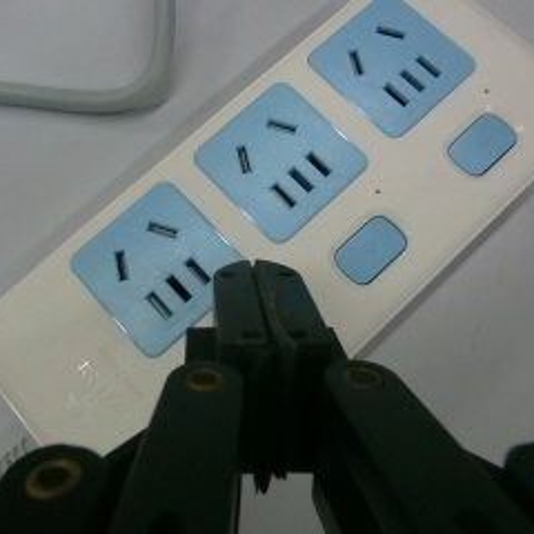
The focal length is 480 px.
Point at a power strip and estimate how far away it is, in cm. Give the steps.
Location: (345, 174)
Endpoints: (41, 440), (517, 38)
Size in pixels = √((517 − 41)² + (440 − 38)²) = 623 px
Real size ≈ 16.6 cm
Distance = focal length × real size ÷ size in pixels = 480 × 16.6 ÷ 623 = 12.8 cm
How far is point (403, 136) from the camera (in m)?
0.128
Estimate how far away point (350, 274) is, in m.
0.120
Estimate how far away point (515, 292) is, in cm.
14.8
